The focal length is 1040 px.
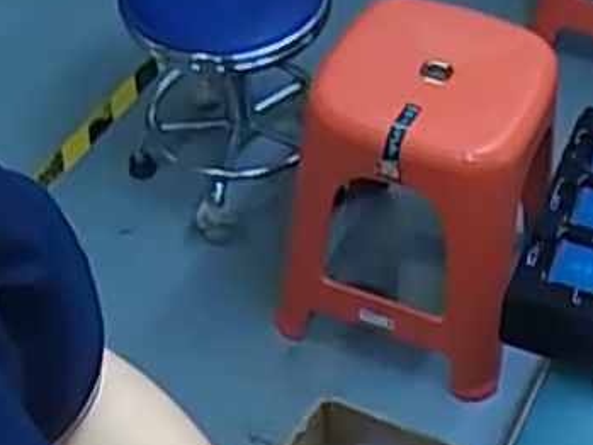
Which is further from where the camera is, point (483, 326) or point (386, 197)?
point (386, 197)

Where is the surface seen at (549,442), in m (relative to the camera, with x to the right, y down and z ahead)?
(0.182, 0.158, 0.725)

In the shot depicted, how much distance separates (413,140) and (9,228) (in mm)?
1101

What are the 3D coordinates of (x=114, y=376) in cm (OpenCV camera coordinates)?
(-7.2, 6.2, 42.8)

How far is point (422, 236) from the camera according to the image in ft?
5.68

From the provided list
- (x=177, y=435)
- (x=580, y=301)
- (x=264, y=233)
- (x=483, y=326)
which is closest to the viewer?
(x=177, y=435)

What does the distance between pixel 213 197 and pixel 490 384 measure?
55.4 centimetres

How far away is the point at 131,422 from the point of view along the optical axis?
0.42 meters

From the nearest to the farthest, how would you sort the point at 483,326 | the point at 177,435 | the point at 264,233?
the point at 177,435, the point at 483,326, the point at 264,233

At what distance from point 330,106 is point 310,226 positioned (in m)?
0.24

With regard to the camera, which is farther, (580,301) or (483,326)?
(483,326)

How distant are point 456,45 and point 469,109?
0.309ft

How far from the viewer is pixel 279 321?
64.79 inches

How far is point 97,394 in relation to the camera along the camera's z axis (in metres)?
0.41

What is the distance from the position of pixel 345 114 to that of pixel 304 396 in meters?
0.49

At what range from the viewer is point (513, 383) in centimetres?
152.0

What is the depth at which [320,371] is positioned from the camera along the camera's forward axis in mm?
1632

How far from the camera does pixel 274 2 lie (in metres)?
1.71

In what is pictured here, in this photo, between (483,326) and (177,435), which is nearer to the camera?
(177,435)

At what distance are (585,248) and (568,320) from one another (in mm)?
63

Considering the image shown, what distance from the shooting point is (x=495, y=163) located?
1291 millimetres

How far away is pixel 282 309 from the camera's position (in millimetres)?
1636

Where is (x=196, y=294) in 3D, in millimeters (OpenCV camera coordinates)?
(-163, 120, 1751)
